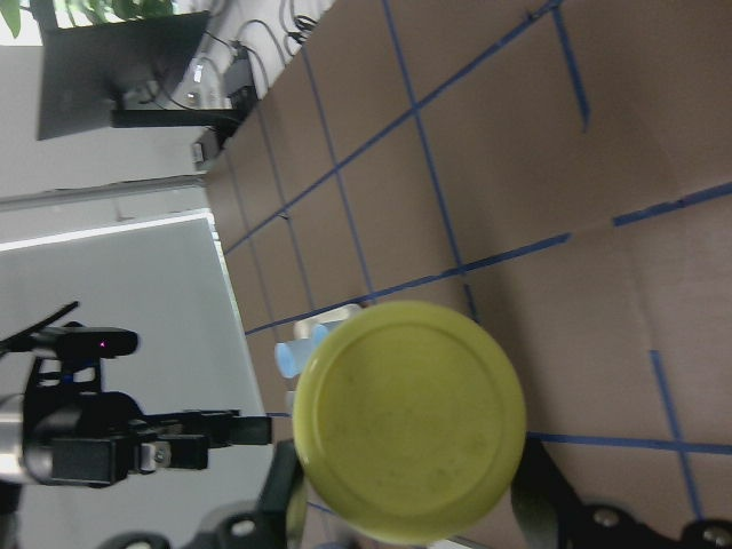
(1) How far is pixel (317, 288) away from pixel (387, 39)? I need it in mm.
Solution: approx 523 millimetres
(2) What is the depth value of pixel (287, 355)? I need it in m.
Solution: 1.107 metres, roughly.
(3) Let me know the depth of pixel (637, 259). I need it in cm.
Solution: I'd estimate 53.7 centimetres.
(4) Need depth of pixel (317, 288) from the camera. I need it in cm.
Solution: It's about 111.5 centimetres away.
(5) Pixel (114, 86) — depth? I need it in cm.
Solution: Maybe 122.0 centimetres.
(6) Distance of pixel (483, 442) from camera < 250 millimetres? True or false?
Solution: true
